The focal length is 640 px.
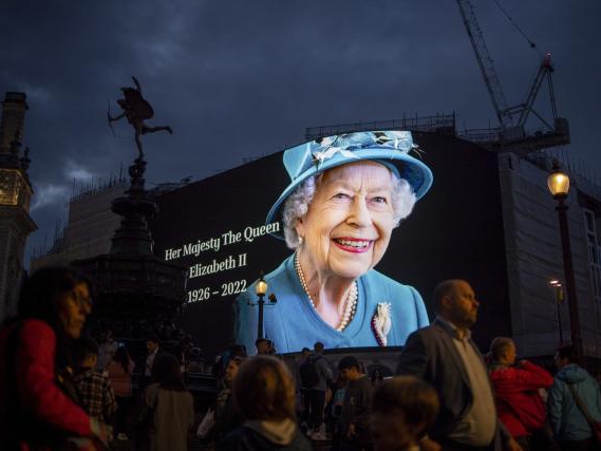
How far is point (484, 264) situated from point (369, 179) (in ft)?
21.3

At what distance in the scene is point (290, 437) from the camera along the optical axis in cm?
340

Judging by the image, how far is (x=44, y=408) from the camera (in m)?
2.82

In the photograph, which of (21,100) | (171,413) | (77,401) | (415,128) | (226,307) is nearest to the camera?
(77,401)

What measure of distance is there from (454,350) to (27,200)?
49961mm

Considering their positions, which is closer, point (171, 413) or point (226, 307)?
point (171, 413)

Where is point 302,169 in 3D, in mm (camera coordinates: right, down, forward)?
(109, -2877, 32969)

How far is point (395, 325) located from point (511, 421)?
76.2 ft

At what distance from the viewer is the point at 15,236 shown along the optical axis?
46.1 m

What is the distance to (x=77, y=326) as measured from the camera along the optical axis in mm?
3296

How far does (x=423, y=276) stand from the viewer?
29176mm

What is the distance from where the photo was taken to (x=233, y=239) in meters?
36.5

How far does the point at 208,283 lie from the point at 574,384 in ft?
104

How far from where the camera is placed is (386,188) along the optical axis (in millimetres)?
29909

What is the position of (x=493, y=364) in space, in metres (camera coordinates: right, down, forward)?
(1.83, 1.32, 6.09)

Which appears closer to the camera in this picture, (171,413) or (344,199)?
(171,413)

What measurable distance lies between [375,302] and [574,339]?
19.5 meters

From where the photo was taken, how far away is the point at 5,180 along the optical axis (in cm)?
4570

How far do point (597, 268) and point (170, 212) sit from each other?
2610cm

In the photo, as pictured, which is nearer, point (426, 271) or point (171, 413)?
point (171, 413)

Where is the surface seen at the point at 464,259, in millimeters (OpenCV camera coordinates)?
(7377, 1523, 28912)

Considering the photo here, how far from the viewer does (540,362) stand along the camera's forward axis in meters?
26.3

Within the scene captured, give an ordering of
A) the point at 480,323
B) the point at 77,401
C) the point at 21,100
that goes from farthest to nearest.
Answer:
1. the point at 21,100
2. the point at 480,323
3. the point at 77,401
